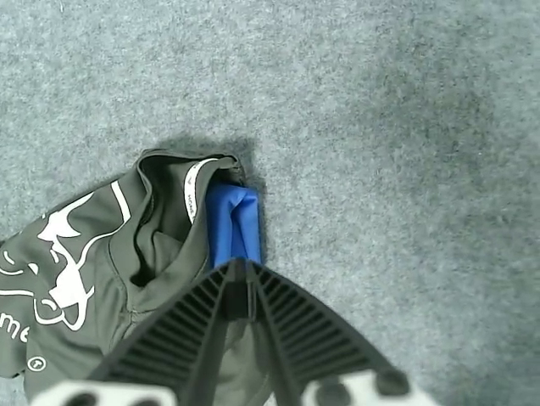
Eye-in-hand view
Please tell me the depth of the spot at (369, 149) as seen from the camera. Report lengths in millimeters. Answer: 274
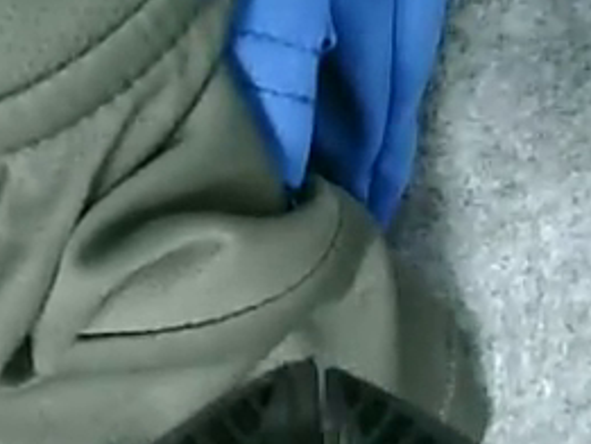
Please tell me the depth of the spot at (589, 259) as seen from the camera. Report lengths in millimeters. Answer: 186
